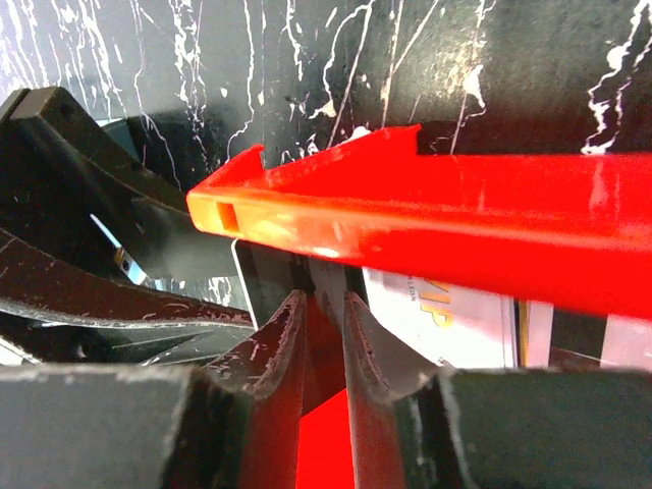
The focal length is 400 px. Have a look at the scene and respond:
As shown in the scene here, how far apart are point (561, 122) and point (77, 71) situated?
1.058 feet

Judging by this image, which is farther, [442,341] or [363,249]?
[442,341]

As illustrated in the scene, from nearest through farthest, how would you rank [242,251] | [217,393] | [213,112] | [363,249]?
1. [217,393]
2. [363,249]
3. [242,251]
4. [213,112]

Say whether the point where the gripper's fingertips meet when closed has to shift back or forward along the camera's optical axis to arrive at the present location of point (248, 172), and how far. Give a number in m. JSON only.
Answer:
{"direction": "back", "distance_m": 0.025}

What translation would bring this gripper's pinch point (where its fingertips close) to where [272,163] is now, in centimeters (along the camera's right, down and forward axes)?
(-2.6, -6.0, 4.2)

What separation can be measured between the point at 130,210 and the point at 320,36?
0.10 meters

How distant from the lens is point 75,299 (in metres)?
0.12

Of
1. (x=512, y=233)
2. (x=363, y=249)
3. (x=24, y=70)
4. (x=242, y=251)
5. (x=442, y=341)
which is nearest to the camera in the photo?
(x=512, y=233)

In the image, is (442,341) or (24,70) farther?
(24,70)

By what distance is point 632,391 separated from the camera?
3.3 centimetres

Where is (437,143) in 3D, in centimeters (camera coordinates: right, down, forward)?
(3.6, -3.5, 13.3)

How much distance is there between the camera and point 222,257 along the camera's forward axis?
19.4 centimetres

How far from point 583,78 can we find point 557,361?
0.08 meters

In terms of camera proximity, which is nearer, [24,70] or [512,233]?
[512,233]

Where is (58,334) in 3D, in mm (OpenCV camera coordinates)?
(-94, 30, 137)

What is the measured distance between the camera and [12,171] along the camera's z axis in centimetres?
13.4

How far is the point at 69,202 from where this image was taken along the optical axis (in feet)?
0.53

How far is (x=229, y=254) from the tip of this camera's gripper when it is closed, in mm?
66

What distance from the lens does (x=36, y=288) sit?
0.12 meters

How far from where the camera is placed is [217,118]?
205mm

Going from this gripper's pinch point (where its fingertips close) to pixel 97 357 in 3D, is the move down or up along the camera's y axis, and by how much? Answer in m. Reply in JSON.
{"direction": "down", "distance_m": 0.023}

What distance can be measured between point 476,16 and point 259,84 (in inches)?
3.84

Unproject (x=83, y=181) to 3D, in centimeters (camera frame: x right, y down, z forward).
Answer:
(-9.9, -2.7, 15.8)

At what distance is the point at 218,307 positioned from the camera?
0.16 m

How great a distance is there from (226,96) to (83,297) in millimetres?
116

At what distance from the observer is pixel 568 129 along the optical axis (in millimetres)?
107
